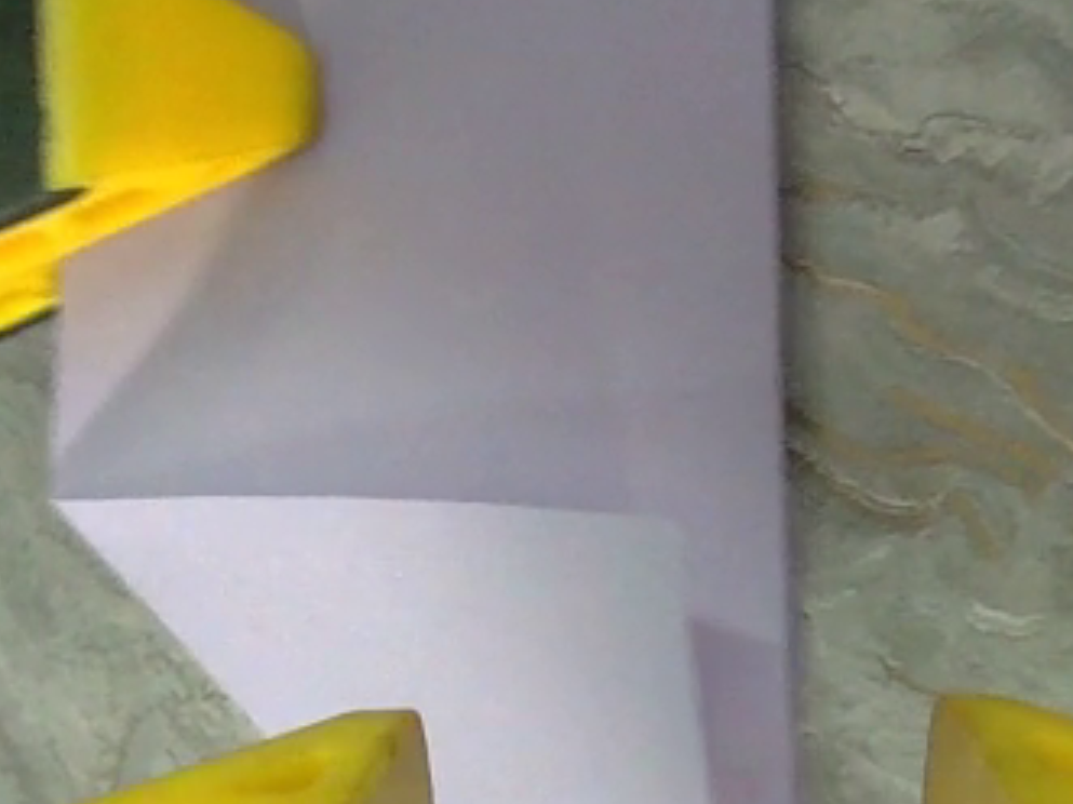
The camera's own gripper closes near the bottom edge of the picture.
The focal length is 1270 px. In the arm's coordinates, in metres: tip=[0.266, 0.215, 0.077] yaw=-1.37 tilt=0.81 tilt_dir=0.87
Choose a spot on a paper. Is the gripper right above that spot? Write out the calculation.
Paper: at (520, 270)
Spot straight below the gripper: (974, 663)
Error right in the image ≈ -0.059 m
Error up in the image ≈ 0.051 m
Image right, in the arm's axes = (cos(yaw), sin(yaw)) = (cos(-1.37), sin(-1.37)) = (0.199, -0.980)
Image up, in the arm's axes = (-sin(yaw), cos(yaw)) = (0.980, 0.199)
Move = error right * image right + error up * image up = -0.059 * (0.199, -0.980) + 0.051 * (0.980, 0.199) = (0.038, 0.068) m
New position = tip + move = (0.266, 0.215) + (0.038, 0.068) = (0.304, 0.283) m
Distance to move = sqrt(0.038^2 + 0.068^2) = 0.078 m
Lined up (within 0.02 m)? 0.078 >= 0.02, so no
